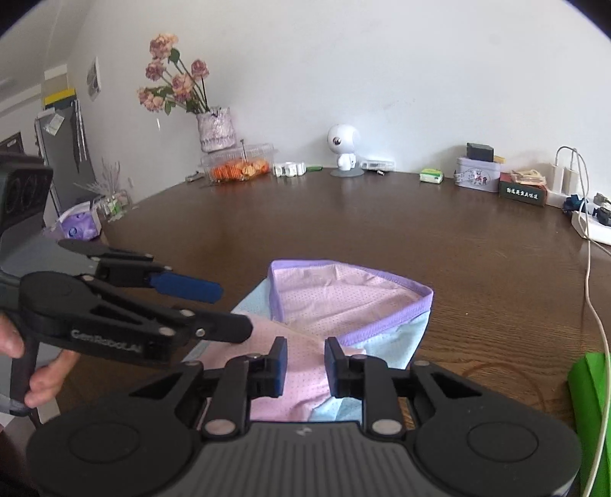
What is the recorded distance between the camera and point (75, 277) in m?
0.128

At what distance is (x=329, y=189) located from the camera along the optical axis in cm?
59.6

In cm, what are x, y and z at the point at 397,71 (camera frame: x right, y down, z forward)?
(22.7, -50.1, 54.0)

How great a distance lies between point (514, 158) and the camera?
19.03 inches

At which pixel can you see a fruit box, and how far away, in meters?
(239,164), 0.806 meters

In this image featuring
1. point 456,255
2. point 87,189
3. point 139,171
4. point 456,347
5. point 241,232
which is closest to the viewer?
point 456,347

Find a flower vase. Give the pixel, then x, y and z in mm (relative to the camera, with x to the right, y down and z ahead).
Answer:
(215, 129), at (-310, -506, 859)

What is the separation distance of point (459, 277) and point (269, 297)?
202mm

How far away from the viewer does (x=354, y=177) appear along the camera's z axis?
657mm

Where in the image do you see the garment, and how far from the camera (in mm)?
(343,301), 267 mm

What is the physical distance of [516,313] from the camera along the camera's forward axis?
0.212 metres

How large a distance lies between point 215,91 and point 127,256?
1.002 metres

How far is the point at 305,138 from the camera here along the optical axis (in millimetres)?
799

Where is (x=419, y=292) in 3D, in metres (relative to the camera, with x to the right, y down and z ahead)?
(0.108, 0.015, 0.253)

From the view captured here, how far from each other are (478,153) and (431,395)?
0.611m

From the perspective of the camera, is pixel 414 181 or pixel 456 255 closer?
pixel 456 255

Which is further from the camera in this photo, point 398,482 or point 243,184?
point 243,184

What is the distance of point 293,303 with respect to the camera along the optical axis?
271mm

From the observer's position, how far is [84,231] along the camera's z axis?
1.881 ft

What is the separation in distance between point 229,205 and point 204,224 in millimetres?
107
